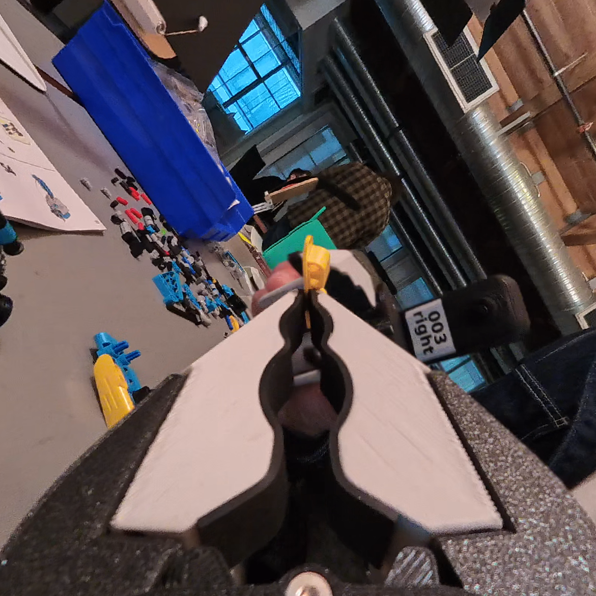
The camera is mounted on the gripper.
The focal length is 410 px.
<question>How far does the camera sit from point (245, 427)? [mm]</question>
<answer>79 millimetres.</answer>
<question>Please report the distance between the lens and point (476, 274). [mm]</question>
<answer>4957 millimetres.</answer>
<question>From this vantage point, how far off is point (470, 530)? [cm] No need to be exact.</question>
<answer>6 centimetres.</answer>
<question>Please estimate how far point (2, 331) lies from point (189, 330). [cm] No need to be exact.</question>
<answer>21 centimetres.</answer>
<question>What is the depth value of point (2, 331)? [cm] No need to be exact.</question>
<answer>19 centimetres.</answer>
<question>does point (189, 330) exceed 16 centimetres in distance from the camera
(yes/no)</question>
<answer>Yes.</answer>
